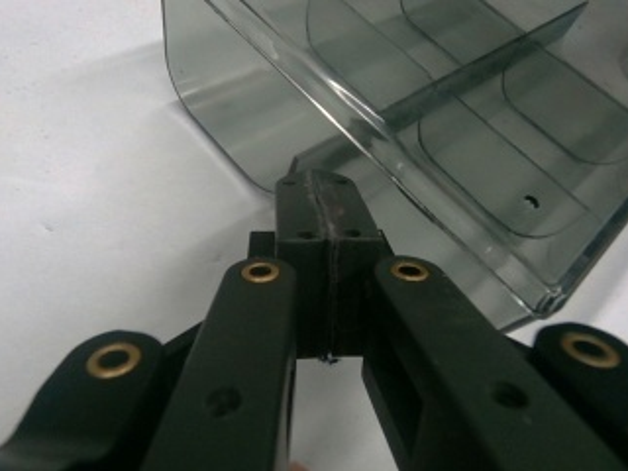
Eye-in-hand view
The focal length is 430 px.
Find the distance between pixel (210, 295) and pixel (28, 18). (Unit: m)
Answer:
approx 0.125 m
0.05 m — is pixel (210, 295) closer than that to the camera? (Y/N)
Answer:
N
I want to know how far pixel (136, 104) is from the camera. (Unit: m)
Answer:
That's 0.140 m.
